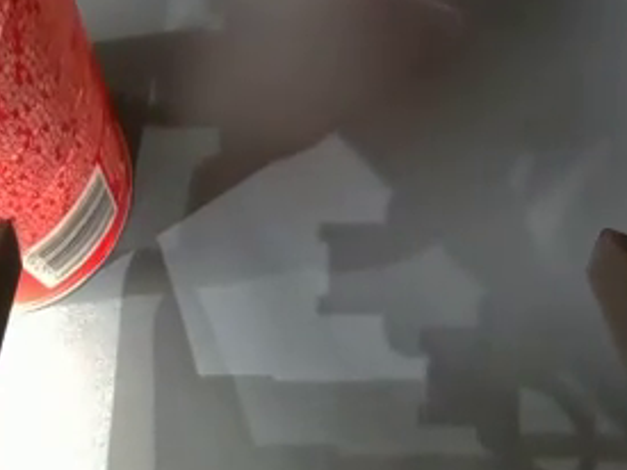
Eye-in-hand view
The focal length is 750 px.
camera depth of the spot at (450,418):
0.210 m.
camera-nearest of the spot at (153,133) and the spot at (96,240):
The spot at (96,240).
the spot at (607,450) camera depth:
0.216 m.
